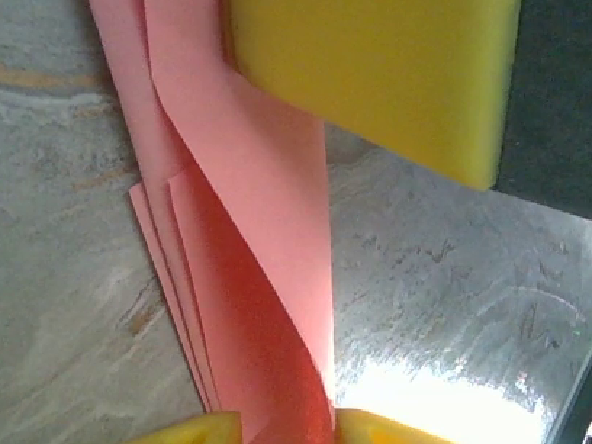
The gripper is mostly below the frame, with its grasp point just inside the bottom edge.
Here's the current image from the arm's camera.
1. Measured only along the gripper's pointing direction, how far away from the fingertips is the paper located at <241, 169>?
1.7 centimetres
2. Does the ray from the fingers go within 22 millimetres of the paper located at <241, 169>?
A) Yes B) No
B)
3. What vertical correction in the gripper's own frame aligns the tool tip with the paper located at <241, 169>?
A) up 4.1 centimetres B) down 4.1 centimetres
A)
